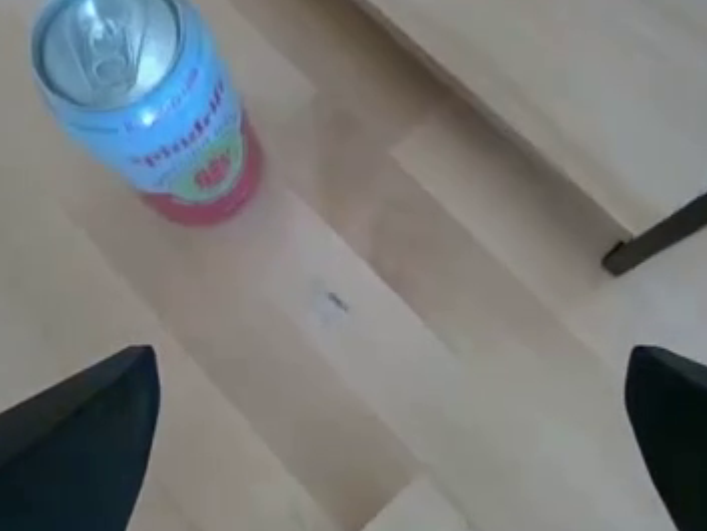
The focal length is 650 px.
What's the distance from my viewpoint to the can @ column 153, row 105 (inches)? ~8.7 in
Find the real distance, not the image one, between the spot at pixel column 185, row 295 and the can @ column 153, row 105. (in inches) ~5.0 in
Quick check: how far is the spot at pixel column 243, row 331 from the spot at pixel column 109, row 475 (inches)? ~9.3 in
How far into the scene is the spot at pixel column 143, row 273, counting from the camera (inches)? ~12.9 in
